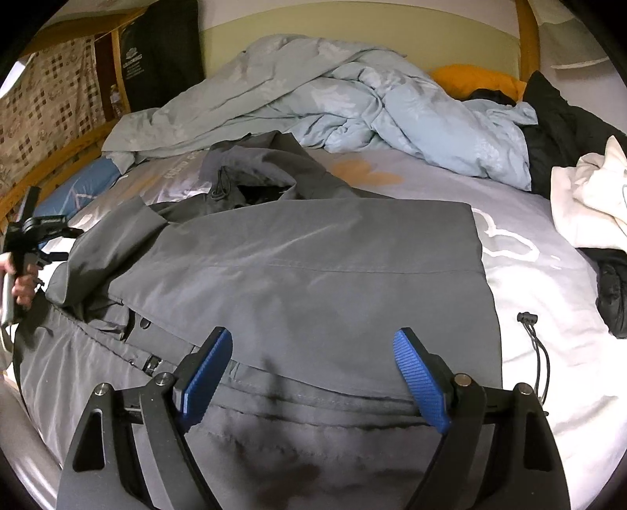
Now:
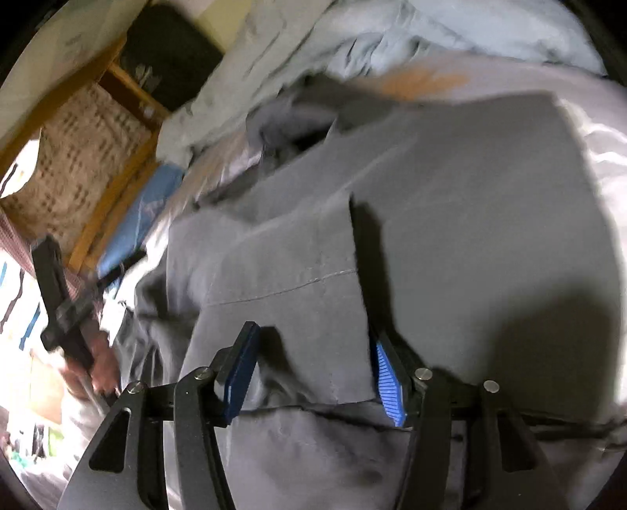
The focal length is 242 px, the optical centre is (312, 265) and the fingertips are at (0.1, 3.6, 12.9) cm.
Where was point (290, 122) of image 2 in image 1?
[250, 173]
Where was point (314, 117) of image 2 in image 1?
[275, 176]
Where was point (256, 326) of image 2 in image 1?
[226, 331]
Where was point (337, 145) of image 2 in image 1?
[288, 207]
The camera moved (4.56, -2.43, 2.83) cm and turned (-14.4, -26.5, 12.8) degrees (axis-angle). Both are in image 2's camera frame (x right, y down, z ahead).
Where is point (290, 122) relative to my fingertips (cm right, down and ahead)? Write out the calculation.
In image 1: (250, 173)
Lens distortion: too large to triangulate
Depth by eye ≈ 24.7 cm
Right of the camera ≈ -2.6 cm
Down from the camera ≈ -16.6 cm
From the fingertips = (right, down, depth) - fingertips = (-2.6, -16.6, 24.7) - (0.1, 3.6, 12.9) = (-2.7, -20.2, 11.8) cm
Between the fingers? no
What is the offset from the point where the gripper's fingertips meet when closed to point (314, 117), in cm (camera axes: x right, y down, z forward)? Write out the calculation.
In image 1: (275, 176)
Lens distortion: too large to triangulate
Depth by eye ≈ 22.0 cm
Right of the camera ≈ 0.2 cm
Down from the camera ≈ -15.5 cm
From the fingertips = (right, down, depth) - fingertips = (0.2, -15.5, 22.0) - (0.1, 3.6, 12.9) = (0.1, -19.1, 9.1) cm
Between the fingers? no
